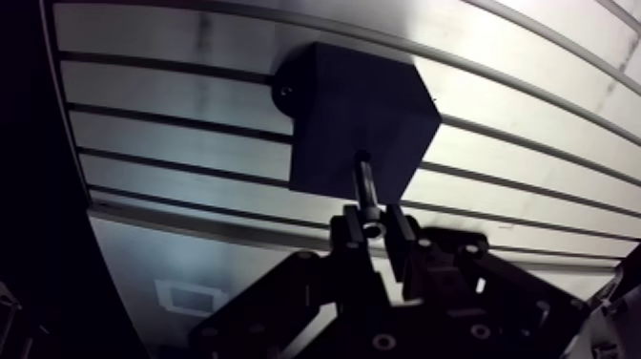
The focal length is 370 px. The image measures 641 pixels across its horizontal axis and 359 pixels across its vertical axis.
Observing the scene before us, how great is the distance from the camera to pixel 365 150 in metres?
0.210

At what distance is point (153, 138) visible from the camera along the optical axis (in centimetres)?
29.1

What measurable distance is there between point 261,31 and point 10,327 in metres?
4.575

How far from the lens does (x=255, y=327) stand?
9.7 cm

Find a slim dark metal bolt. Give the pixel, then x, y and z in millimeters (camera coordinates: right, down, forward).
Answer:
(364, 186), at (30, 2, 191)

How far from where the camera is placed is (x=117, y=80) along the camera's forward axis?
25.0 cm

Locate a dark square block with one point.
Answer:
[354,115]

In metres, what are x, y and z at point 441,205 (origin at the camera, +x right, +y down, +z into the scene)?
(0.134, 0.022, 0.349)

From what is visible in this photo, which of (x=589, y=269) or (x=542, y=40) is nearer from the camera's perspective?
(x=542, y=40)

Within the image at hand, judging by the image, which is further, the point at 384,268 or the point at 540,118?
the point at 384,268

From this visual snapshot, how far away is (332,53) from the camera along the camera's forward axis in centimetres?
22.5

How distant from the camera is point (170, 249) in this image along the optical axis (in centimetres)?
38.0

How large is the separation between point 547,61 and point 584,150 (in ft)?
0.410

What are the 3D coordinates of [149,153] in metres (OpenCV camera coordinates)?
(-0.139, -0.027, 0.302)

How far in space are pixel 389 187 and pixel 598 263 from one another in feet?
1.630

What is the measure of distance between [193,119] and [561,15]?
11.92 inches

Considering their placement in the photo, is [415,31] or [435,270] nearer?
[435,270]

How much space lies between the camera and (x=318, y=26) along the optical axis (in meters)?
0.229

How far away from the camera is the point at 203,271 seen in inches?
16.11
